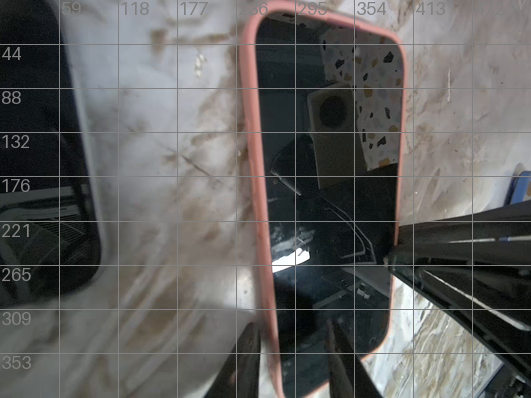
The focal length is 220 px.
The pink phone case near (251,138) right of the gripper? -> No
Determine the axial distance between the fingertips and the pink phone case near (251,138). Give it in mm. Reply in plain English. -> I'd say 16 millimeters.
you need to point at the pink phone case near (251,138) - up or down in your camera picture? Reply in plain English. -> In the picture, up.
